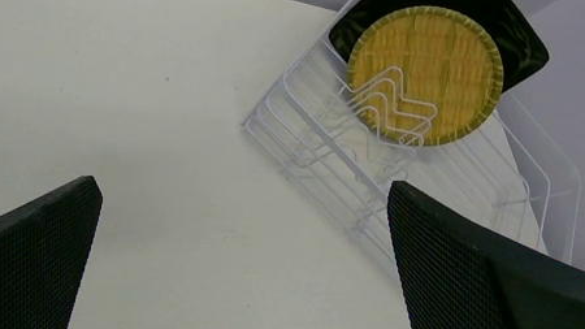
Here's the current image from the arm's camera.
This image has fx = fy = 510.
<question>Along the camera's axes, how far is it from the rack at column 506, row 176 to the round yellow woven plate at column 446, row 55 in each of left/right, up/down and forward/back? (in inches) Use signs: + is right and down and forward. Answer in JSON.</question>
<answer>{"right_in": -6.8, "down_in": -6.3, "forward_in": -8.2}</answer>
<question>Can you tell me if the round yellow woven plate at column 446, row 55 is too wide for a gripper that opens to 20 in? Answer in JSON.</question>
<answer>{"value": false}</answer>
